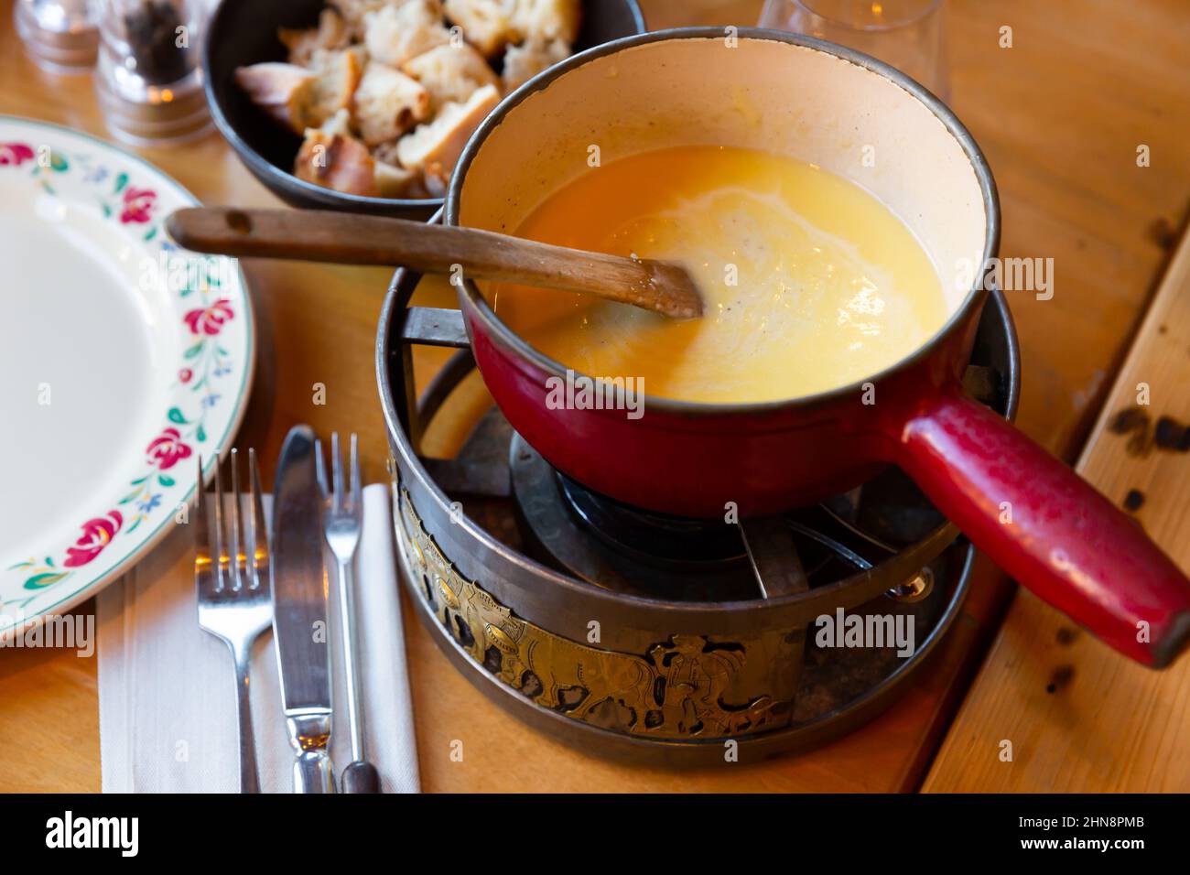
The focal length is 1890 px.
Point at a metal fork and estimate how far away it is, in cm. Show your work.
Pixel: (346, 554)
Edge pixels: (336, 432), (361, 790)
Size in the image = sqrt((361 - 336)**2 + (790 - 432)**2) = 359 px
Physical size ~ 14.4 cm
Distance from the camera = focal length * physical size / size in the image = 1890 * 14.4 / 359 = 75.8 cm
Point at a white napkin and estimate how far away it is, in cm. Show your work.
Pixel: (200, 677)
Edge pixels: (100, 696), (403, 656)
Size in the image = sqrt((403 - 100)**2 + (696 - 656)**2) = 306 px
Physical size ~ 11.7 cm
Distance from the camera = focal length * physical size / size in the image = 1890 * 11.7 / 306 = 72.3 cm
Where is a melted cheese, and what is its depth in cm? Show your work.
Pixel: (748, 268)
Edge pixels: (487, 289), (940, 289)
Size in the image = 940 - 487 = 453 px
Physical size ~ 17.0 cm
Distance from the camera = focal length * physical size / size in the image = 1890 * 17.0 / 453 = 70.9 cm
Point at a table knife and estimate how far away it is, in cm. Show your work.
Pixel: (301, 610)
Edge pixels: (290, 428), (312, 790)
Size in the image = sqrt((312 - 290)**2 + (790 - 428)**2) = 363 px
Physical size ~ 14.1 cm
Distance from the camera = focal length * physical size / size in the image = 1890 * 14.1 / 363 = 73.4 cm
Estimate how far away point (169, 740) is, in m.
0.709
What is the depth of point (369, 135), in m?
0.877
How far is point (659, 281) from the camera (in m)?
0.679
